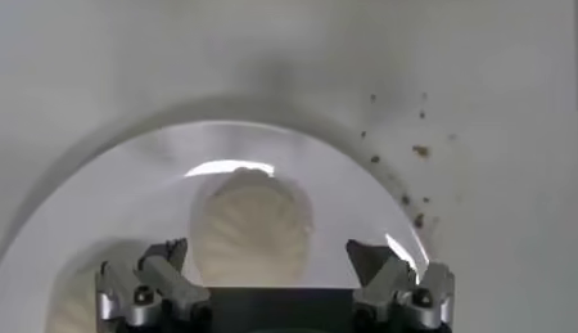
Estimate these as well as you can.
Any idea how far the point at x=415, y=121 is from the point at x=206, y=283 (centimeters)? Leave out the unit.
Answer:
20.8
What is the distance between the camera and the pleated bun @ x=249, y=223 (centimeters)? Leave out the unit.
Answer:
30.4
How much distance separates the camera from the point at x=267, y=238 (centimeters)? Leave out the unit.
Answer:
30.7
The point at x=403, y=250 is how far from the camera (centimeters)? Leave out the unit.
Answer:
32.0
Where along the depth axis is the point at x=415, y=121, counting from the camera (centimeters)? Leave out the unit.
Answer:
35.2
